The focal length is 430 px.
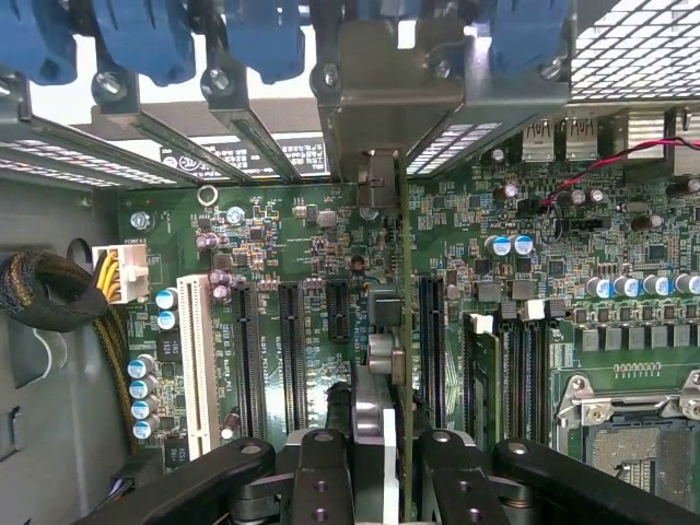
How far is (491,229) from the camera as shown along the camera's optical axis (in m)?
0.19

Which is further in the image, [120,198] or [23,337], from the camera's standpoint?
[120,198]

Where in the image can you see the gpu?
(393, 329)

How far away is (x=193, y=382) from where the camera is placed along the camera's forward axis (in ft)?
0.59

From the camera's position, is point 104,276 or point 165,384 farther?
point 165,384

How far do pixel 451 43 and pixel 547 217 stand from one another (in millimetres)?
132

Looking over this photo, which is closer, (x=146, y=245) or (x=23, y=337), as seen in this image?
(x=23, y=337)

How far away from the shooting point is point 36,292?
13.0cm

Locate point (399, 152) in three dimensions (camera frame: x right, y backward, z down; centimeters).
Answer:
(1.5, -12.7, -3.4)

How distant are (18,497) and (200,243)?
0.10 metres

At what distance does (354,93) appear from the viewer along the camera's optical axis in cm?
8.0

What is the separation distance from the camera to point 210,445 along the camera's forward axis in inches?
7.17

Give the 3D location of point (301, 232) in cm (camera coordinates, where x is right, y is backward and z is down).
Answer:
(-2.1, -18.8, -1.5)

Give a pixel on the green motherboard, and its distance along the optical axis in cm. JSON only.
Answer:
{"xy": [275, 234], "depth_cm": 18.8}

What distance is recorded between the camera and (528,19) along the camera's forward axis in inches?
2.60

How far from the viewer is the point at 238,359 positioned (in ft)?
0.62

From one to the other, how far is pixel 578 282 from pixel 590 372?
0.137 feet

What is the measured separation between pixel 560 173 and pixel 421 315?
0.286 ft

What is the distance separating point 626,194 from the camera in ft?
0.62
